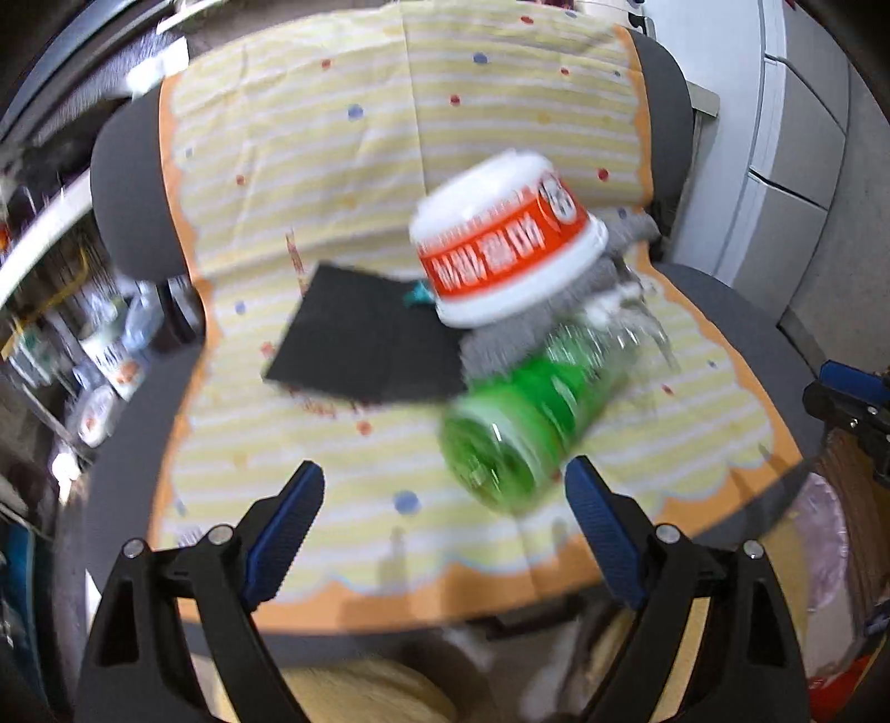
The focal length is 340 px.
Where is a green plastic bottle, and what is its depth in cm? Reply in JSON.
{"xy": [508, 435], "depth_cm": 15.5}
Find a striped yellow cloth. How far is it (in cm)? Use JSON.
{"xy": [304, 139], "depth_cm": 26.4}
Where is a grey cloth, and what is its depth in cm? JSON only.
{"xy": [493, 350], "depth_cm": 18.8}
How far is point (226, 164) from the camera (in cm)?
26.1
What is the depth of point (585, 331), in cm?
19.2
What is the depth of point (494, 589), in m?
0.165
